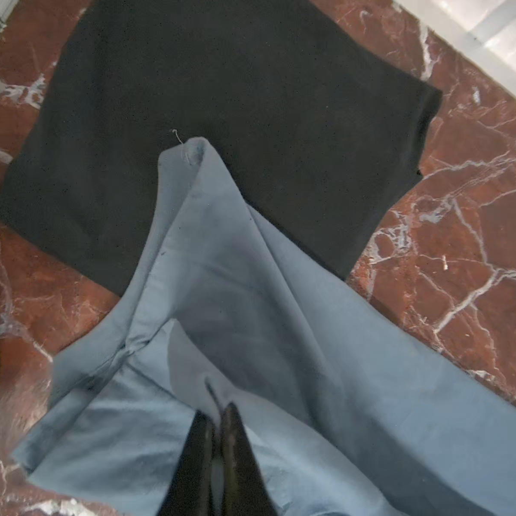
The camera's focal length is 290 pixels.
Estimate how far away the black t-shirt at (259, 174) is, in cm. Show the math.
Actual size ≈ 24.5 cm
Edges: (59, 58), (369, 238)
Size in the image = √((369 - 59)² + (238 - 58)²) = 358 px
Depth = focal length · actual size / size in the image = 290 · 24.5 / 358 = 19.8 cm
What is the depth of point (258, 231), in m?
0.21
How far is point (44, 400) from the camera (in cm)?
21.7
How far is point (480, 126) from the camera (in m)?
0.26
